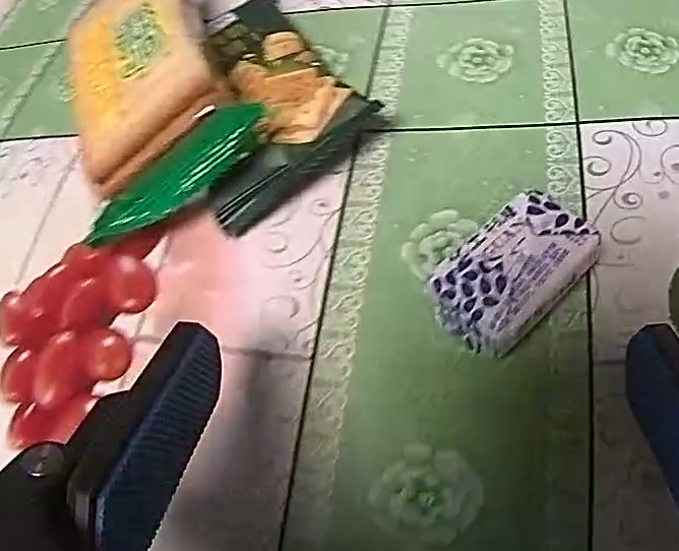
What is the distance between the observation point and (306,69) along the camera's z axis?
0.170 metres

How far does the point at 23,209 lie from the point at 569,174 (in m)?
0.166

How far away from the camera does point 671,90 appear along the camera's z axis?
0.151 meters

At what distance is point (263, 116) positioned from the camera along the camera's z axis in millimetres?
167

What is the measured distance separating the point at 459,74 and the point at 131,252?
0.349ft

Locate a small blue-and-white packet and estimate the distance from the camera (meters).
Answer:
[513,272], 0.122 meters

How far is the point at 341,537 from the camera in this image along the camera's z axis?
0.119 meters

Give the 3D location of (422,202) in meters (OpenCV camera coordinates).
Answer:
(0.021, -0.018, 0.154)

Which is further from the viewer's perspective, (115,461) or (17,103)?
(17,103)

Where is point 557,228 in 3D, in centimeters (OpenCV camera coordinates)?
(4.5, -0.9, 12.5)

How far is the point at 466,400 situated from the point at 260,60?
0.376 ft

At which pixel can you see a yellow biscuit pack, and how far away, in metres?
[137, 74], 0.164 metres

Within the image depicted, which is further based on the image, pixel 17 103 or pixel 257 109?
pixel 17 103

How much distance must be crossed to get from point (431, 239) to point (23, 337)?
0.115m

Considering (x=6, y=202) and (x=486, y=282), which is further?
(x=6, y=202)

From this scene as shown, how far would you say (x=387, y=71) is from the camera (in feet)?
0.592

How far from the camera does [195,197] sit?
0.170m

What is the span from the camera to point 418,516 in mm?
118

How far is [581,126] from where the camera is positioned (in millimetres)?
153
